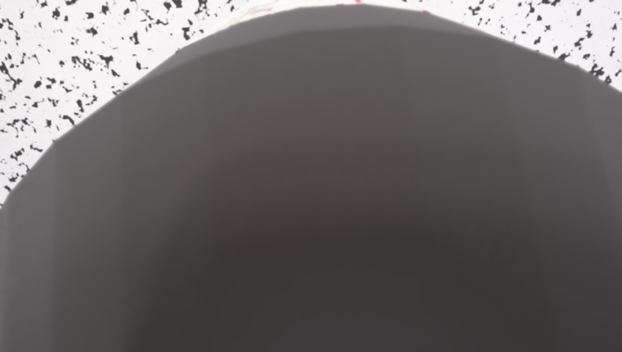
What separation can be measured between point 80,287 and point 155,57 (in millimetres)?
118

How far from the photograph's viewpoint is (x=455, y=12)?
0.120 metres

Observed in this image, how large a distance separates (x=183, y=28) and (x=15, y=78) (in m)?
0.054

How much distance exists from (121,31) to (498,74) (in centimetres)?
12.3

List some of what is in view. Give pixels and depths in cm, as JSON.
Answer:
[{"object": "bottle", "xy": [327, 197], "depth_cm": 1.8}]

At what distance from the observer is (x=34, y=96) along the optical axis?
0.422 ft

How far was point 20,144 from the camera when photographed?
0.445 feet

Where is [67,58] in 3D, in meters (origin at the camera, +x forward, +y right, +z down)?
(0.124, -0.071, -0.034)

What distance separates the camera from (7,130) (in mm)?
133

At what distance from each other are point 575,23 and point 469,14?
31 mm

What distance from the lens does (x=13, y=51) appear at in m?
0.123

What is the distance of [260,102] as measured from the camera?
0.069 feet

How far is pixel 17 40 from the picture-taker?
12.2 cm

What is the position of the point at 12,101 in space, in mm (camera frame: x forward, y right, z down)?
(129, -91, -23)

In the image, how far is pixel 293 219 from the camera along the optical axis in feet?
0.057
